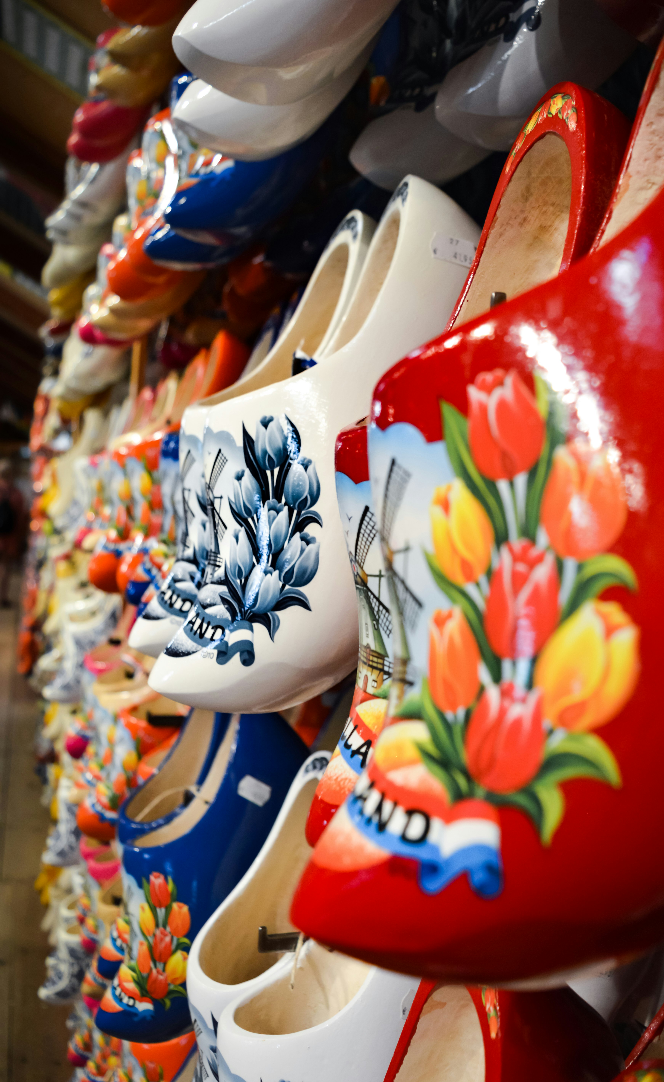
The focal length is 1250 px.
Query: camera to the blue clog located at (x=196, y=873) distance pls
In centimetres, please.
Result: 76.1 cm.
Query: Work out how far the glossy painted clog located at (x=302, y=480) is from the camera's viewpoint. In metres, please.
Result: 0.563 m.
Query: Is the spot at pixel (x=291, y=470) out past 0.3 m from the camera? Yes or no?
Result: Yes.
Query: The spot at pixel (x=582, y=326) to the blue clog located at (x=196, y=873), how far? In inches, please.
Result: 19.6 in.
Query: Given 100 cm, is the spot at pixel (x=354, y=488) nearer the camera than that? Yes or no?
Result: Yes.
